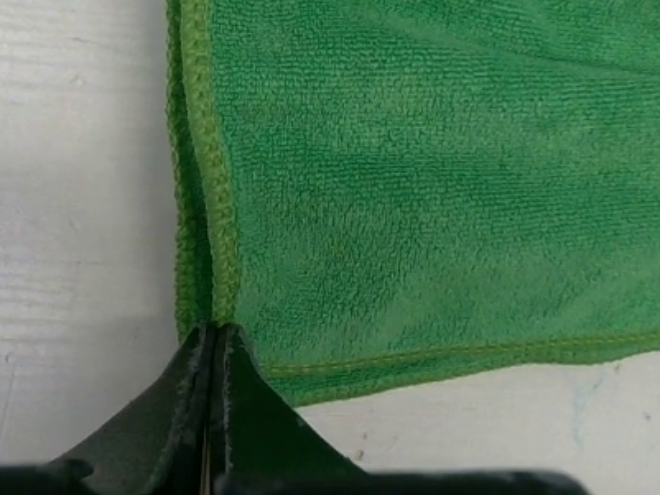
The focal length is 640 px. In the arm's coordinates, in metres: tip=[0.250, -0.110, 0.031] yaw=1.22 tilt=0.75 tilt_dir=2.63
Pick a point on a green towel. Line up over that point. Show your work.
Green towel: at (469, 107)
Going straight down, the gripper lands at: (214, 321)
Gap right in the picture ≈ 0.062 m
Gap up in the picture ≈ 0.054 m
Picture right, in the arm's axes = (cos(yaw), sin(yaw)) = (cos(1.22), sin(1.22)) = (0.344, 0.939)
Picture up, in the arm's axes = (-sin(yaw), cos(yaw)) = (-0.939, 0.344)
Move = gap right * picture right + gap up * picture up = 0.062 * (0.344, 0.939) + 0.054 * (-0.939, 0.344) = (-0.029, 0.077) m
New position = tip + move = (0.250, -0.110) + (-0.029, 0.077) = (0.221, -0.033) m
Length of the move = sqrt((-0.029)^2 + 0.077^2) = 0.082 m
Lined up before moving (within 0.02 m)? 0.082 >= 0.02, so no
